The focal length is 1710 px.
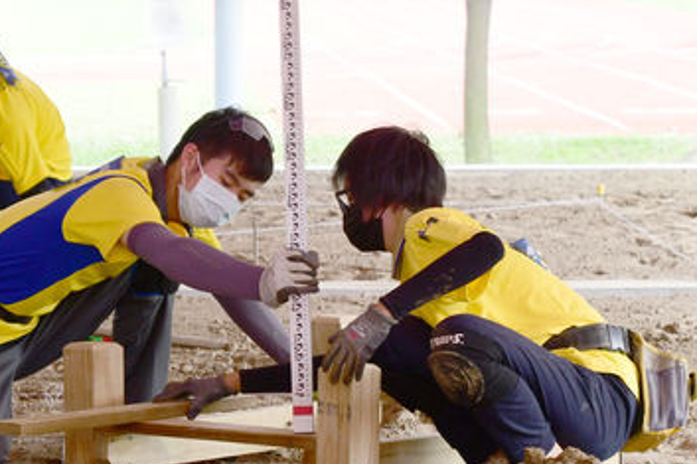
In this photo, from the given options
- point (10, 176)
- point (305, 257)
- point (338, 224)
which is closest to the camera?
point (305, 257)

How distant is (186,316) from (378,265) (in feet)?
5.19

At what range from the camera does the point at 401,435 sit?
5.47 meters

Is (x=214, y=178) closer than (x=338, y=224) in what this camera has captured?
Yes

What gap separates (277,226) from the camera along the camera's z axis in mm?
9952

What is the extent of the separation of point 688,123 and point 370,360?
44.9 ft

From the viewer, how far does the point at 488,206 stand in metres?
10.6

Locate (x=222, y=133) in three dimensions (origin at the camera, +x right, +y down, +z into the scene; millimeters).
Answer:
(-343, -268, 4639)

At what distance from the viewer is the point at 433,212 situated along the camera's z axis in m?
4.54

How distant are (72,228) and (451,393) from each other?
111cm

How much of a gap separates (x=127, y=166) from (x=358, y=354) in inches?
36.0

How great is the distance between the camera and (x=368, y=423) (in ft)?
14.4

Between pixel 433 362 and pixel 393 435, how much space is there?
45.1 inches

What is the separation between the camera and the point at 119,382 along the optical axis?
4.74 meters

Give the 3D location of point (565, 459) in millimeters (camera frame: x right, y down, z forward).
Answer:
(533, 557, 4198)

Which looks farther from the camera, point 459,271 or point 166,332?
point 166,332

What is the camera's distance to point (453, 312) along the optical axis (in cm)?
463

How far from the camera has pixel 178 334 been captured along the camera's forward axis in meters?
7.06

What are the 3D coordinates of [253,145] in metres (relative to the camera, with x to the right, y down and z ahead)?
(-0.26, -0.24, 4.63)

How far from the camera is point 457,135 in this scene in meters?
16.5

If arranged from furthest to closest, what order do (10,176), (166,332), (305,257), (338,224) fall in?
(338,224) → (10,176) → (166,332) → (305,257)

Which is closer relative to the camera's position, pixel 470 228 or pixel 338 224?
pixel 470 228

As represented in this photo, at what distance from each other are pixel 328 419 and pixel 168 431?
1.83 feet
